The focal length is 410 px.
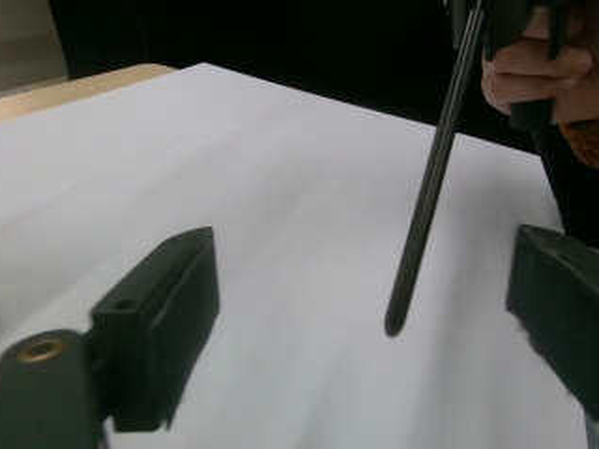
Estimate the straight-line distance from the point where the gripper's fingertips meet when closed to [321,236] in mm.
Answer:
185

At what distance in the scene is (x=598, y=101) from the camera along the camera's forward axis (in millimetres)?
225

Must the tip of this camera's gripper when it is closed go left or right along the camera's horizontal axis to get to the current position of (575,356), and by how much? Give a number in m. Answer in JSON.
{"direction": "right", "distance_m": 0.034}

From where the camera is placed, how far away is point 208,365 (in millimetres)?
203

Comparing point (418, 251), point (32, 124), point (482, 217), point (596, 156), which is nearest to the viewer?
point (418, 251)

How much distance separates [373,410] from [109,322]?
16.1cm

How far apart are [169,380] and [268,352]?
0.14 m

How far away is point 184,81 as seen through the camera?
530mm

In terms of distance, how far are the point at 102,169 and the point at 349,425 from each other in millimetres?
275

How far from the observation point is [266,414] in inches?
7.31

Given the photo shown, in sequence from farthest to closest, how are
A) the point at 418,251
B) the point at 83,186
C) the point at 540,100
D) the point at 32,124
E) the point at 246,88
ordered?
the point at 246,88, the point at 32,124, the point at 83,186, the point at 540,100, the point at 418,251

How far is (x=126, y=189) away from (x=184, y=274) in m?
0.27

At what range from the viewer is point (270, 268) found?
10.45 inches

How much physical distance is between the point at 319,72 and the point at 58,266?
907mm

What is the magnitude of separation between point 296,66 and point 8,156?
84.0 cm

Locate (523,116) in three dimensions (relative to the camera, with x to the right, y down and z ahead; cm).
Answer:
(12.7, -6.1, 22.2)

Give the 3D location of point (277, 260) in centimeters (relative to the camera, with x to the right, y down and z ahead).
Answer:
(-1.4, 2.4, 27.2)

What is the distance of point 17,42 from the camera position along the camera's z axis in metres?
1.46

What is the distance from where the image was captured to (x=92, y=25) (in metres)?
1.24

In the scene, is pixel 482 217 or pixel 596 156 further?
pixel 482 217

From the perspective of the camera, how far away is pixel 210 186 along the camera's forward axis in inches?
13.23

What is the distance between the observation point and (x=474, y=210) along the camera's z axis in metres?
0.35

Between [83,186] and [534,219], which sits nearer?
[83,186]

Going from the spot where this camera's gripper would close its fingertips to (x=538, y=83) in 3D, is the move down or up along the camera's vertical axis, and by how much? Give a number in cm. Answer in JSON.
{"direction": "up", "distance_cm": 8.2}

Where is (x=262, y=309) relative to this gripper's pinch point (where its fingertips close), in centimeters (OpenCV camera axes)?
(-3.7, 4.2, 12.4)

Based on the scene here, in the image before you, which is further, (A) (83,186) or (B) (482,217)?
(B) (482,217)

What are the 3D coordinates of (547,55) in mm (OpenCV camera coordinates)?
(122, -83, 191)
